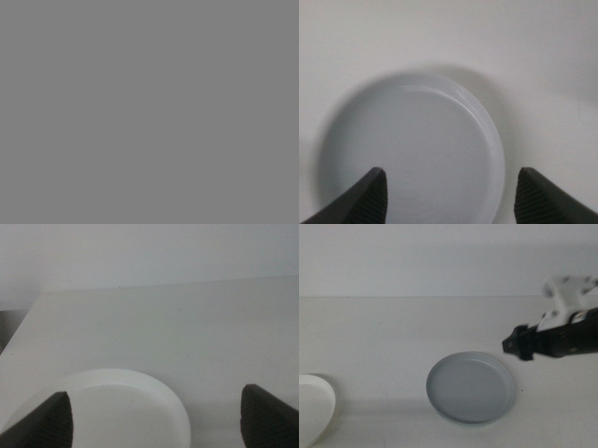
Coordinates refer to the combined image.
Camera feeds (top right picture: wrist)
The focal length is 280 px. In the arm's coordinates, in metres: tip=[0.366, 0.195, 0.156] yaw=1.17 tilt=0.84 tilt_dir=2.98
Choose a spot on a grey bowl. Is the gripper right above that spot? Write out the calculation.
Grey bowl: pixel (411, 149)
Where the gripper would land: (484, 220)
Error right in the picture ≈ -0.062 m
Error up in the picture ≈ 0.063 m
Picture right, in the arm's axes = (cos(yaw), sin(yaw)) = (cos(1.17), sin(1.17)) = (0.390, 0.921)
Picture up, in the arm's axes = (-sin(yaw), cos(yaw)) = (-0.921, 0.390)
Move = error right × picture right + error up × picture up = -0.062 × (0.390, 0.921) + 0.063 × (-0.921, 0.390) = (-0.082, -0.033) m
Goal = tip + move = (0.366, 0.195) + (-0.082, -0.033) = (0.284, 0.162) m
Distance to move = √((-0.082)² + (-0.033)²) = 0.088 m
Lined up (within 0.02 m)? 0.088 ≥ 0.02, so no
